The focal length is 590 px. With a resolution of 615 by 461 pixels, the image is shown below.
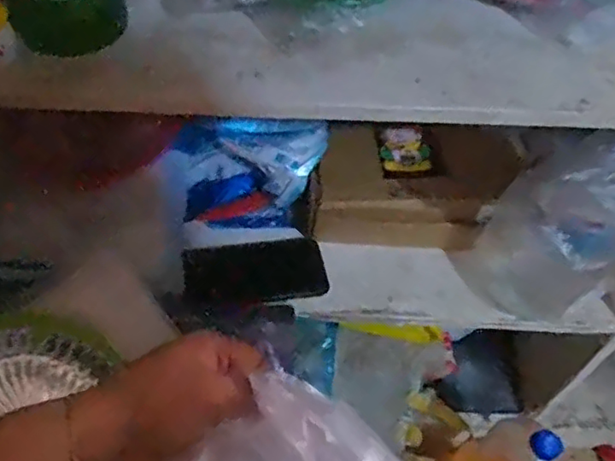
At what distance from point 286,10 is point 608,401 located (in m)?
0.769

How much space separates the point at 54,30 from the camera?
1.471 ft

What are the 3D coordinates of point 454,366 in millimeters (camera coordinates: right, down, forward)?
(219, 205, 971)

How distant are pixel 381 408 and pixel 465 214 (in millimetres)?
333

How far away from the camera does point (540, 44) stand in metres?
0.525

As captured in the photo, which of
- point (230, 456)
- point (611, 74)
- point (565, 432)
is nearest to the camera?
point (230, 456)

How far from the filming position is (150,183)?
69.6cm

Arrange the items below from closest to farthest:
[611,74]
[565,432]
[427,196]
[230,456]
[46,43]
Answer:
[230,456]
[46,43]
[611,74]
[427,196]
[565,432]

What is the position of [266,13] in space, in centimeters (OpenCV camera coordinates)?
(-3.6, -18.6, 49.5)

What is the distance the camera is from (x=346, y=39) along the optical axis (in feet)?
1.658

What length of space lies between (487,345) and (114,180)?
612 millimetres

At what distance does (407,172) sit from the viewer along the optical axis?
2.405 ft

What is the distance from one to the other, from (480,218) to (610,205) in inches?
6.42

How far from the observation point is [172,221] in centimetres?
70.5

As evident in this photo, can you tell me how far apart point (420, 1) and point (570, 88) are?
0.155 metres

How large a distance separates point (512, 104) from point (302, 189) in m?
0.308

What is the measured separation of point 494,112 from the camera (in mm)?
474

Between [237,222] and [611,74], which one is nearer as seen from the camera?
[611,74]

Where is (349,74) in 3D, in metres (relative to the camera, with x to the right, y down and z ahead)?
(0.033, -0.127, 0.483)

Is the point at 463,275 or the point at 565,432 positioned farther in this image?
the point at 565,432

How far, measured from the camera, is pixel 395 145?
74.8 centimetres

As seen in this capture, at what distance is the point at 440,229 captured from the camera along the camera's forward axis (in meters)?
0.717

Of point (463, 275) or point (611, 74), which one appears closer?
point (611, 74)
